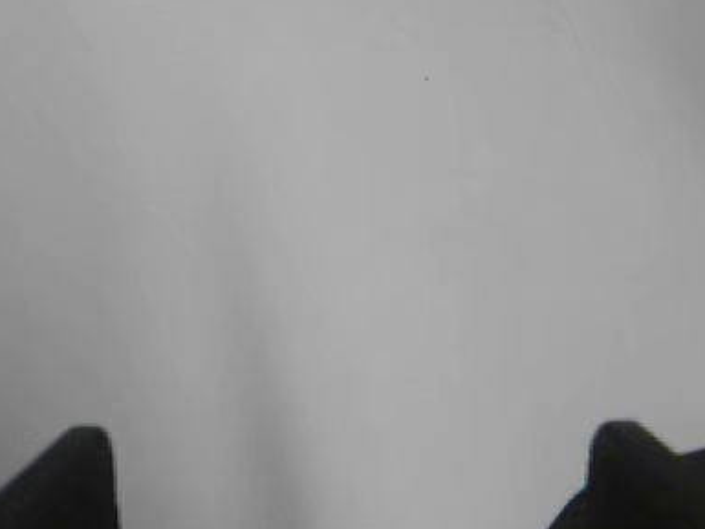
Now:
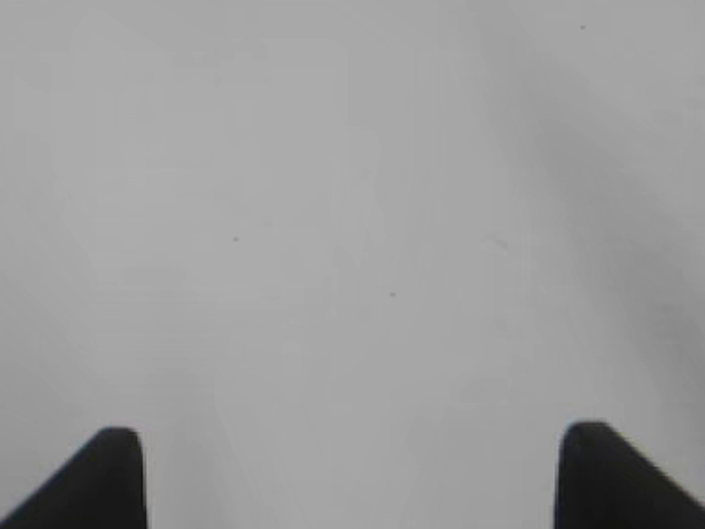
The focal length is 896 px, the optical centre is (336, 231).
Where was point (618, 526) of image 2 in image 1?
on the gripper
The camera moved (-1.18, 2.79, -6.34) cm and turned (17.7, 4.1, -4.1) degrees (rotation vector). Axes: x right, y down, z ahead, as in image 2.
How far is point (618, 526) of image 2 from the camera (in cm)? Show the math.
Same point in image 1: it moves with the camera, so can't triangulate
Estimated depth ~ 9.6 cm
